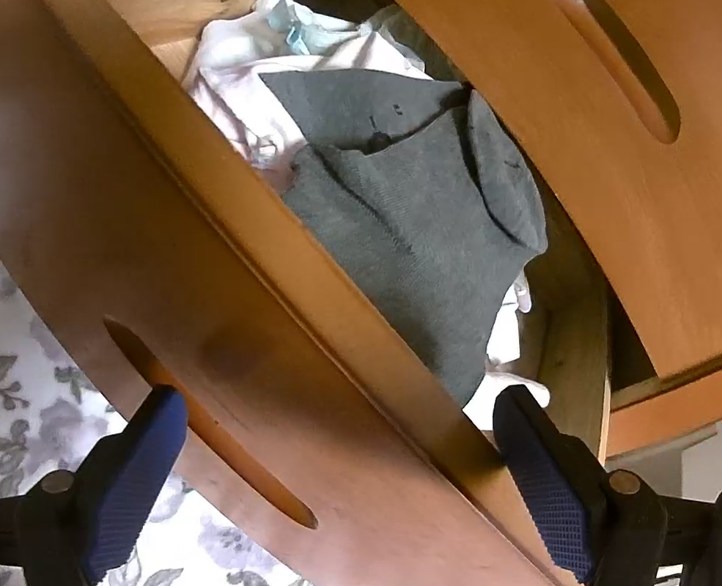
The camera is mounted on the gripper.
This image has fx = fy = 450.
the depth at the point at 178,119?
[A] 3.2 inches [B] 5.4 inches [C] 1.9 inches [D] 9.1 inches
A
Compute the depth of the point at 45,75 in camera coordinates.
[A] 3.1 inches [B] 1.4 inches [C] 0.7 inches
A
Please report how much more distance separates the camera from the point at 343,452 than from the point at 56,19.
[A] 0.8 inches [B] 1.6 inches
B
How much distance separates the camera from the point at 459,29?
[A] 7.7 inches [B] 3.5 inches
A
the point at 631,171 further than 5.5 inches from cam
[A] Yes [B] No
A
